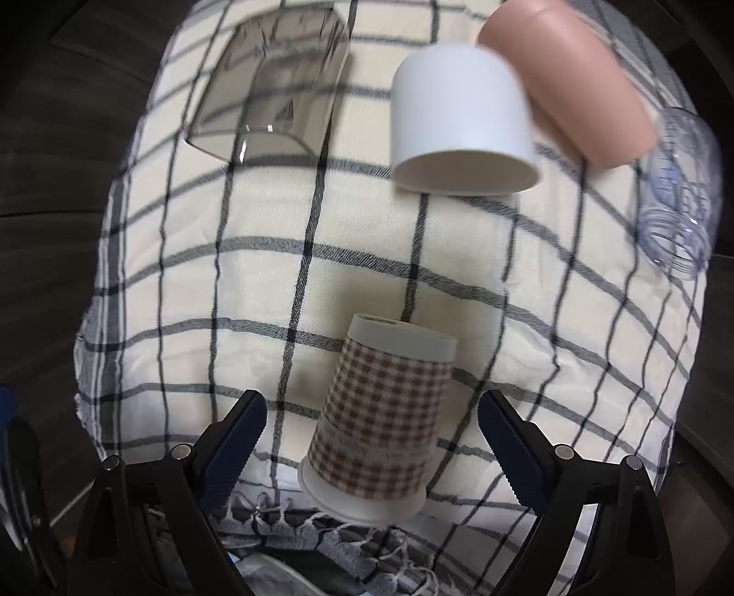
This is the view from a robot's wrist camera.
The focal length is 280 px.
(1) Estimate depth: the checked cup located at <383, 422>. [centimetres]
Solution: 10.7 centimetres
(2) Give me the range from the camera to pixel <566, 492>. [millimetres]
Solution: 47 millimetres
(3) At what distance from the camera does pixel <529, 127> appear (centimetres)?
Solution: 7.8 centimetres
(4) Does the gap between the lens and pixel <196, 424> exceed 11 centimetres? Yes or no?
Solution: yes
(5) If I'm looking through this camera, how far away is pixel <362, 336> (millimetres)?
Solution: 116 millimetres
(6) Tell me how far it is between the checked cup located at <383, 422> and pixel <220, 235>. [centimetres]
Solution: 14.7 centimetres
